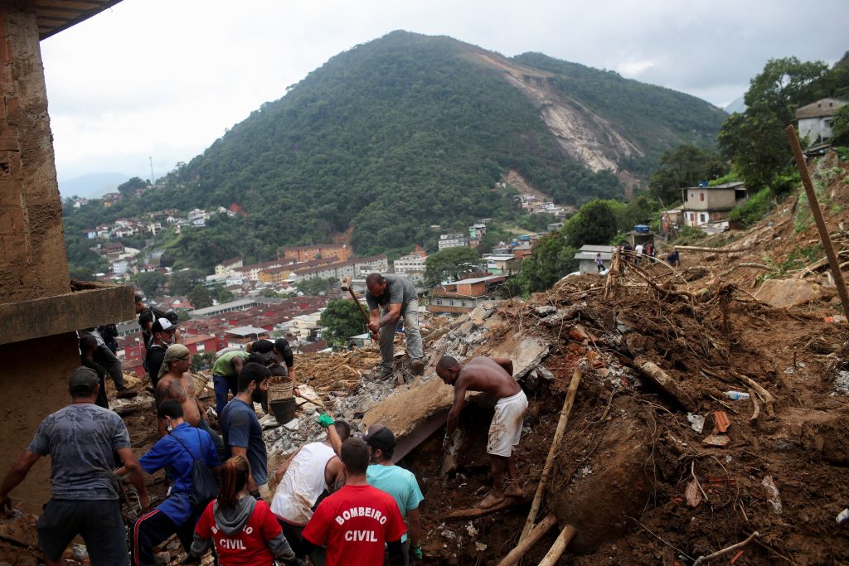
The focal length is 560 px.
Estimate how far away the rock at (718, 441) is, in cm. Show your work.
Endpoints: (702, 440), (730, 441)
Physical span ≈ 21.9 cm
Span in pixels = √((730 - 702)² + (441 - 440)²) = 28 px
Distance = focal length · physical span / span in pixels = 560 · 21.9 / 28 = 438.0 cm
